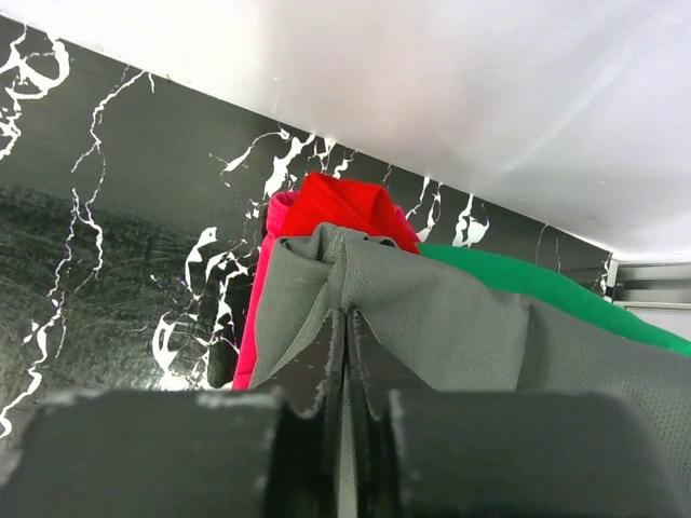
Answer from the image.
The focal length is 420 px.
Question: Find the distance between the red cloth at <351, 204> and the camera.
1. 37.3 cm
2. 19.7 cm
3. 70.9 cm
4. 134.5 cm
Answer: 2

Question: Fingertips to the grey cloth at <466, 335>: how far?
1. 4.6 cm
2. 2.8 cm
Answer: 1

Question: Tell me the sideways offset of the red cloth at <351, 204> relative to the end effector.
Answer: 0.3 cm right

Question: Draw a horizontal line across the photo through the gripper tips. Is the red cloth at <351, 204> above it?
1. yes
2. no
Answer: 1

